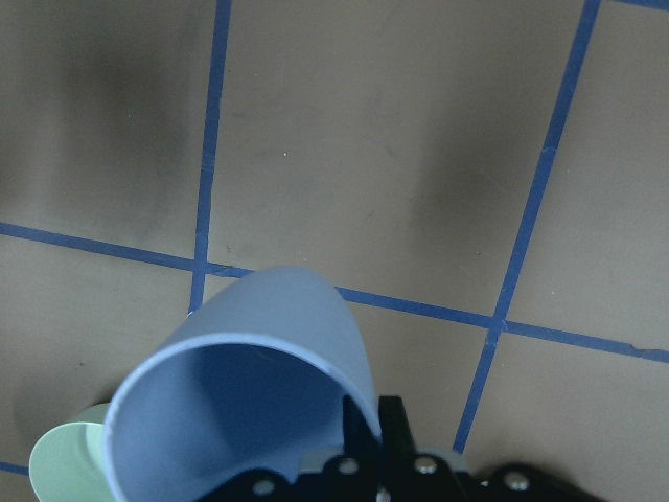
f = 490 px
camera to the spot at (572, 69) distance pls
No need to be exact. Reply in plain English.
The spot at (572, 69) has a depth from the camera of 32 centimeters.
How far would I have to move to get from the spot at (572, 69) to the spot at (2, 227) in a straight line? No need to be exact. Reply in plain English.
Going straight from the spot at (572, 69) to the spot at (2, 227) covers 44 centimeters.
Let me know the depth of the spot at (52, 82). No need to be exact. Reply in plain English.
From where the picture was taken, the spot at (52, 82) is about 35 centimeters away.
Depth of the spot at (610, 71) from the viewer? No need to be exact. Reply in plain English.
The depth of the spot at (610, 71) is 32 centimeters.
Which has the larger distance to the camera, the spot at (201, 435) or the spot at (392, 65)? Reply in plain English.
Of the two, the spot at (201, 435) and the spot at (392, 65), the farther is the spot at (392, 65).
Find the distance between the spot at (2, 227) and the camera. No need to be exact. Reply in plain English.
Along the camera's viewing axis, the spot at (2, 227) is 38 centimeters out.
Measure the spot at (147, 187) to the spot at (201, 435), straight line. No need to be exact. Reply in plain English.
The segment joining the spot at (147, 187) and the spot at (201, 435) has a length of 24 centimeters.
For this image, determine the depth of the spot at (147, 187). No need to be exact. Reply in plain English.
Measured from the camera, the spot at (147, 187) is 37 centimeters away.
